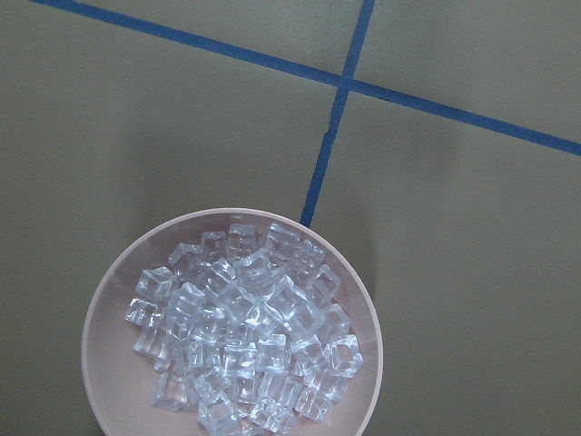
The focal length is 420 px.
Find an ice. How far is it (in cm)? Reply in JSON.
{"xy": [158, 282], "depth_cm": 32.5}
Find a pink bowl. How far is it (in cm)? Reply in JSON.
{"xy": [118, 376], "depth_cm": 31.3}
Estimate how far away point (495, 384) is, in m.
0.38
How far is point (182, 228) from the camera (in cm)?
29.6
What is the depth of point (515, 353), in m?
0.38
